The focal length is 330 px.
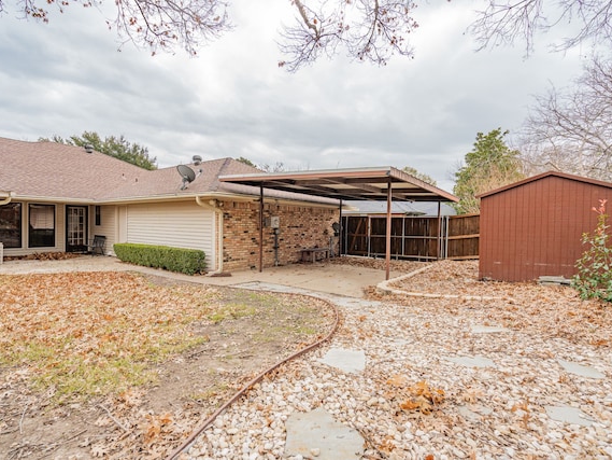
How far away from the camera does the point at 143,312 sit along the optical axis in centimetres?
525

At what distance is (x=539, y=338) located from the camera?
4.07m

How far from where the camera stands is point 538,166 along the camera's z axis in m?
15.7

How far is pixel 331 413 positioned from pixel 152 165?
3661cm

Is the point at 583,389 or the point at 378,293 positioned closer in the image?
the point at 583,389

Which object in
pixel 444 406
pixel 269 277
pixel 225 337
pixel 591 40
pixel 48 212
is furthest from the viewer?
pixel 48 212

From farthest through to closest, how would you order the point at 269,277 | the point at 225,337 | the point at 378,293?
the point at 269,277, the point at 378,293, the point at 225,337

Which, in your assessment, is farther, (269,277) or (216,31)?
(269,277)

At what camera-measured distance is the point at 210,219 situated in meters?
9.55

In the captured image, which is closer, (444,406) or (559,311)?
(444,406)

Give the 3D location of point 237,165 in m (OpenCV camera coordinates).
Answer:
(-2.48, -2.31, 11.94)

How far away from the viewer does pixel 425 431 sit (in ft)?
7.13

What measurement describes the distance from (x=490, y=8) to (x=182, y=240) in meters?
9.30

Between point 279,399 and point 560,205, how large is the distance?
7.51m

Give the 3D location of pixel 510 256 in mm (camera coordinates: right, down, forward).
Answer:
(4729, 627, 7752)

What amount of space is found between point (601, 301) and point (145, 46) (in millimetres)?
8117

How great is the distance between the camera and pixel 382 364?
328 cm

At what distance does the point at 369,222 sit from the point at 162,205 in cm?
811

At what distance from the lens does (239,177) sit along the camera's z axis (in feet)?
28.1

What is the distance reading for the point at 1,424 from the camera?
7.81 feet

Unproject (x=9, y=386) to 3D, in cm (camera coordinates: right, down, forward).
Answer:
(-265, 139, 295)

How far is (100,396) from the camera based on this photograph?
2727mm

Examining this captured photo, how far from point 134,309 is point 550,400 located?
18.1ft
